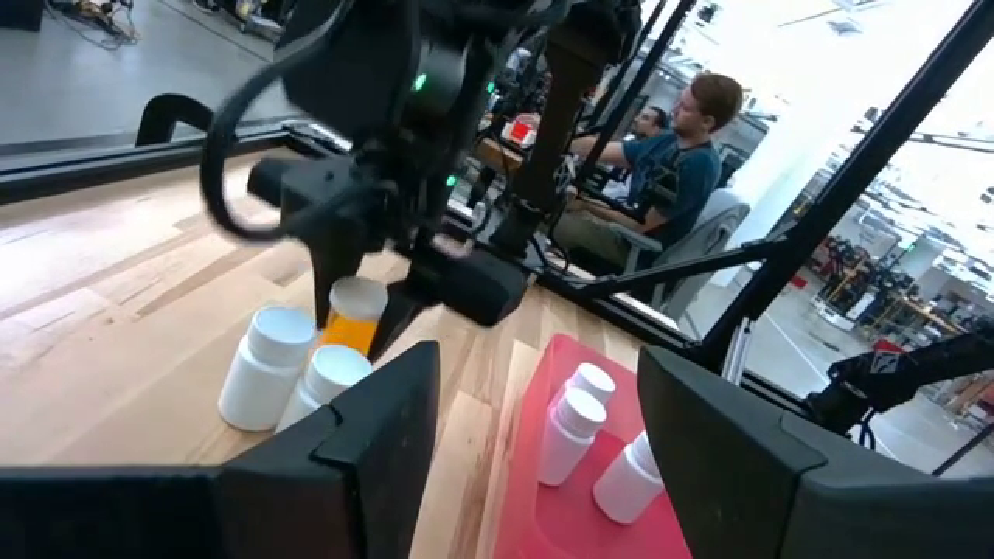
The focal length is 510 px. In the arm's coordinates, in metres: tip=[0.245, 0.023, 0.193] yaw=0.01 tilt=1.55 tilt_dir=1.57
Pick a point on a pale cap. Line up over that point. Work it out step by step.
Pale cap: pixel (359, 295)
Spot straight below the gripper: below the picture
Error right in the picture: about -0.061 m
Error up in the picture: about 0.211 m
Picture right, in the arm's axes = (cos(yaw), sin(yaw)) = (cos(0.01), sin(0.01)) = (1.000, 0.010)
Picture up, in the arm's axes = (-sin(yaw), cos(yaw)) = (-0.010, 1.000)
Move = error right * picture right + error up * picture up = -0.061 * (1.000, 0.010) + 0.211 * (-0.010, 1.000) = (-0.063, 0.210) m
Target = tip + move = (0.245, 0.023) + (-0.063, 0.210) = (0.182, 0.233) m
Distance to move = sqrt((-0.063)^2 + 0.210^2) = 0.219 m
Lined up to begin with (within 0.02 m)? 0.219 >= 0.02, so no
